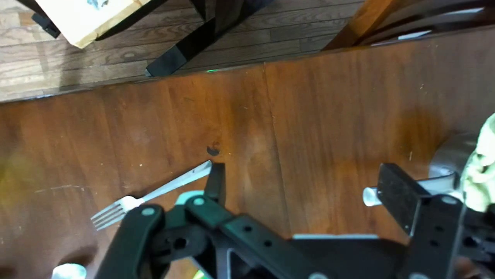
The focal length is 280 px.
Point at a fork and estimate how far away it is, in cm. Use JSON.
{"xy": [155, 195], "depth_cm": 42.2}
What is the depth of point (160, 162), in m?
0.420
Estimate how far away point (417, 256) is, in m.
0.076
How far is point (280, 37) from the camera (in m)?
1.249
